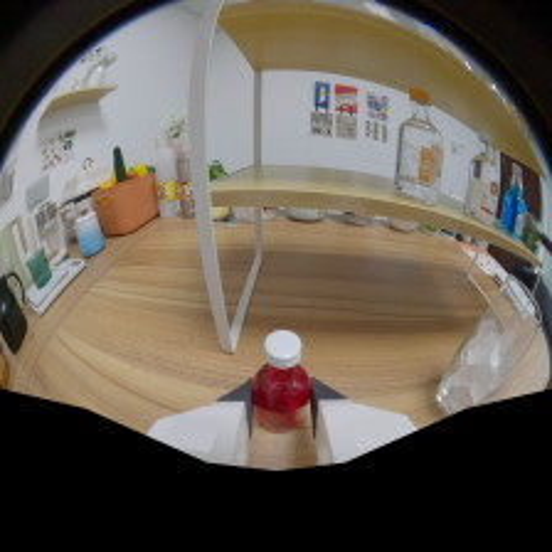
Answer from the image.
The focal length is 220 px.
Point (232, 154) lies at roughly 1.656 m from the camera.
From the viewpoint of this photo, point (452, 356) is 0.184 m away.
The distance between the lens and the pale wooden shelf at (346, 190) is 0.122 m.
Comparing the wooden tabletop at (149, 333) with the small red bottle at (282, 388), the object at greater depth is the wooden tabletop.
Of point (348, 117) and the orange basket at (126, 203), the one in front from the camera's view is the orange basket at (126, 203).
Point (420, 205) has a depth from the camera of 0.114 m.
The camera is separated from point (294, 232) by 0.472 m.
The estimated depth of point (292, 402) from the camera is 0.109 m.
